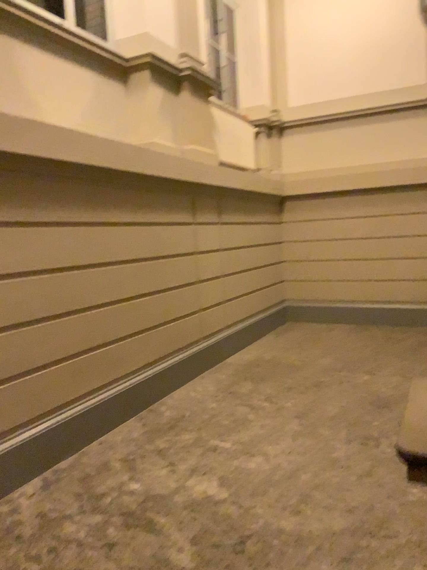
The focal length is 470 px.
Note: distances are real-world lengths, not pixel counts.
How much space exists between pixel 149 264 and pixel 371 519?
2655mm

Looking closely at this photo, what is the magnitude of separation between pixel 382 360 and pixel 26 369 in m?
3.45

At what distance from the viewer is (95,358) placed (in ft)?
11.6

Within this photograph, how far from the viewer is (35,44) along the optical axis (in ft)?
11.5

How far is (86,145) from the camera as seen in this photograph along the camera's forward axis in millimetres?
3338

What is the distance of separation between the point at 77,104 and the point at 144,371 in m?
2.33

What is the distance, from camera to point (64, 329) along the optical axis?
3.23 metres

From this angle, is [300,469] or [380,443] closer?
[300,469]

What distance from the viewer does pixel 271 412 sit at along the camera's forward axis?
3.74 metres

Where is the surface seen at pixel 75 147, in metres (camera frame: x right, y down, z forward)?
(-0.94, -0.90, 3.23)

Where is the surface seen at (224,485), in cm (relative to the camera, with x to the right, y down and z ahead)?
(7, 117, 268)

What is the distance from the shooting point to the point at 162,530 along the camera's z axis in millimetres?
2293

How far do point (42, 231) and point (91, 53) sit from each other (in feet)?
6.13

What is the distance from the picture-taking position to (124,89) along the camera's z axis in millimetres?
4375

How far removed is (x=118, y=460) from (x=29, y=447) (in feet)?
1.82

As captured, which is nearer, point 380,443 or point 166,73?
point 380,443

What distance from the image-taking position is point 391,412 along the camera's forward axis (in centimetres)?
355

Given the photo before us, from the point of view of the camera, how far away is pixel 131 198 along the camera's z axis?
12.9 ft

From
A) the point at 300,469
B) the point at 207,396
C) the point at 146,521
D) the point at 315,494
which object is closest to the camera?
the point at 146,521

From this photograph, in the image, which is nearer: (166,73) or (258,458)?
(258,458)

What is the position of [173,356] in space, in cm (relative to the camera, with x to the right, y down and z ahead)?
(-38, 74, 454)

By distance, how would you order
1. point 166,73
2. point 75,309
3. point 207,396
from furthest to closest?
1. point 166,73
2. point 207,396
3. point 75,309

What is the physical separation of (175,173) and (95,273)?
1.39 meters
